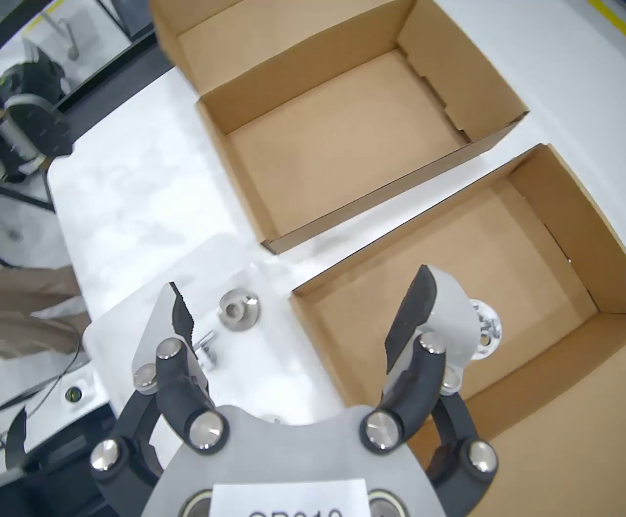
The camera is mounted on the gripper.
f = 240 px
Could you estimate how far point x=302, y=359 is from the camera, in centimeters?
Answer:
29.2
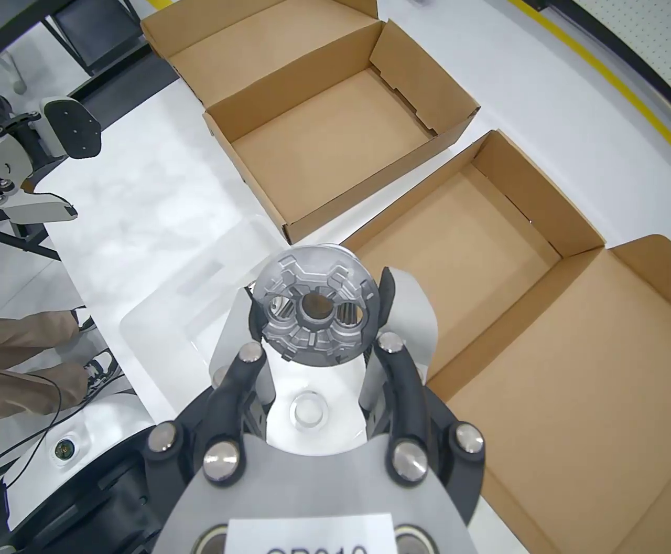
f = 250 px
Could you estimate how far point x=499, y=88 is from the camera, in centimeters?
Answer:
43.5
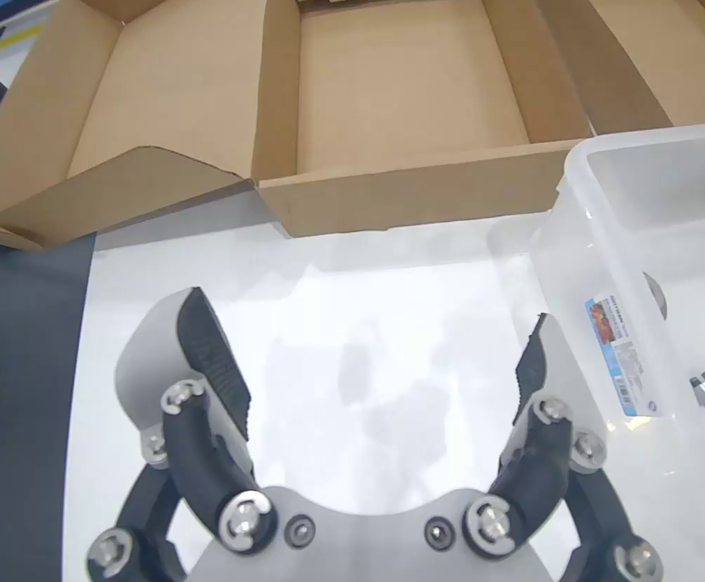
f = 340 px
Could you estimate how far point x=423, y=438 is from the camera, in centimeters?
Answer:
20.4
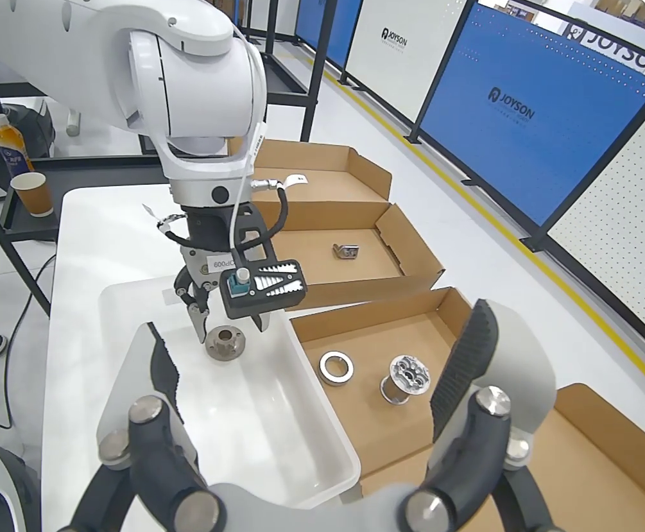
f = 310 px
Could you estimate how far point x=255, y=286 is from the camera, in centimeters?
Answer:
24.6
